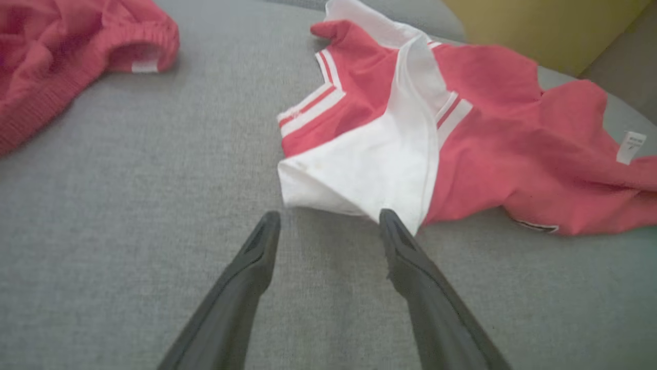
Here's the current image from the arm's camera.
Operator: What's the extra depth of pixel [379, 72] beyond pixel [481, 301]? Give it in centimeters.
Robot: Approx. 5.2 centimetres
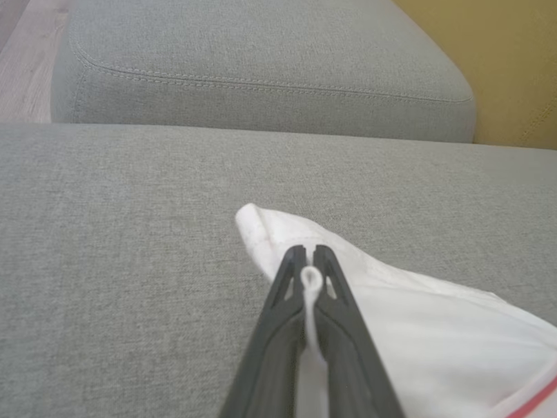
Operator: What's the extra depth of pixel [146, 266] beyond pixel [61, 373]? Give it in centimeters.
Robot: Approx. 3.4 centimetres
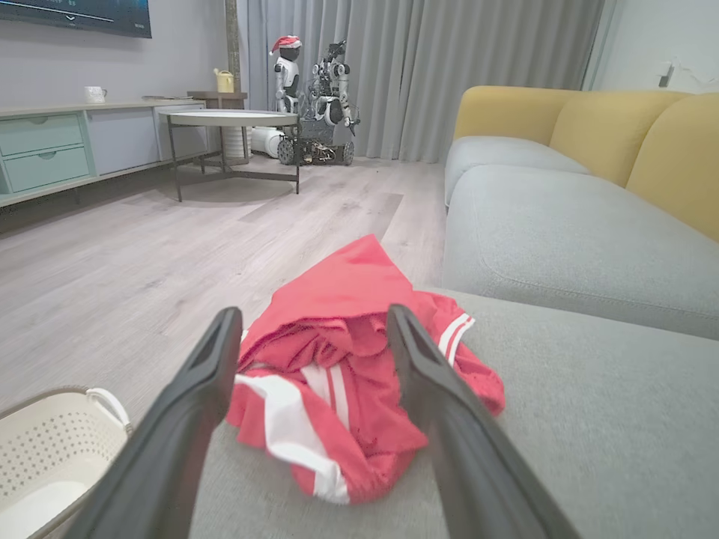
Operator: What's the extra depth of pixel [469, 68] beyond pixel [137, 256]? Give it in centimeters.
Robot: Approx. 204.6 centimetres
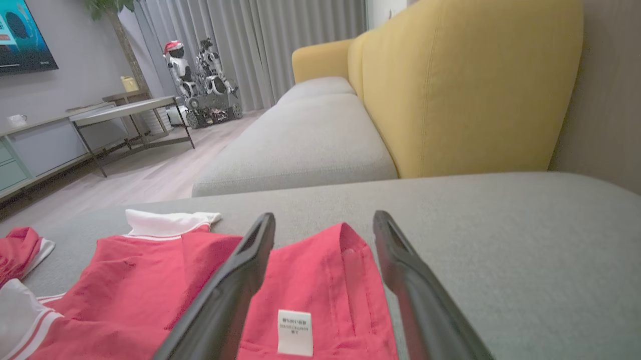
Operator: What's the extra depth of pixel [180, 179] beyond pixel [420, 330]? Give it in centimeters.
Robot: Approx. 158.0 centimetres
